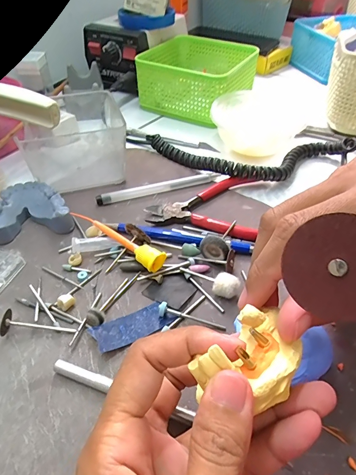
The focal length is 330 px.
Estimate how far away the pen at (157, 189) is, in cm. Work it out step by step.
Edges: (96, 201), (219, 175)
Physical size across the view ≈ 12.4 cm
Size in the image = √((219 - 96)² + (201 - 175)²) = 126 px
Depth = focal length × physical size / size in the image = 330 × 12.4 / 126 = 32.5 cm
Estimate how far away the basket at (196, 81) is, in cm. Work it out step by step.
Edges: (136, 71), (256, 71)
Physical size across the view ≈ 16.7 cm
Size in the image = 256 - 136 = 120 px
Depth = focal length × physical size / size in the image = 330 × 16.7 / 120 = 45.9 cm
